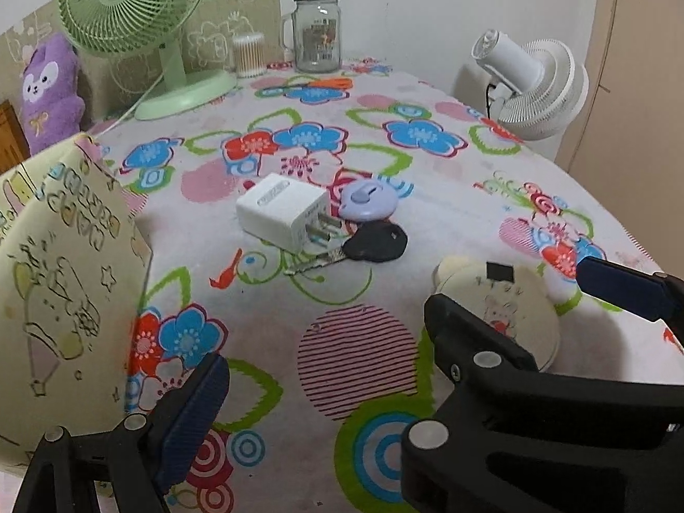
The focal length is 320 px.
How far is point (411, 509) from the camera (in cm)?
9.8
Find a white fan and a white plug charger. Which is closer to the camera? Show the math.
White fan: at (537, 91), depth: about 52.1 cm
White plug charger: at (280, 210), depth: about 17.5 cm
Compare the depths: 17.5 < 52.1
Closer: white plug charger
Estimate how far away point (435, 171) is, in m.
0.243
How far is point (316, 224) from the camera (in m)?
0.192
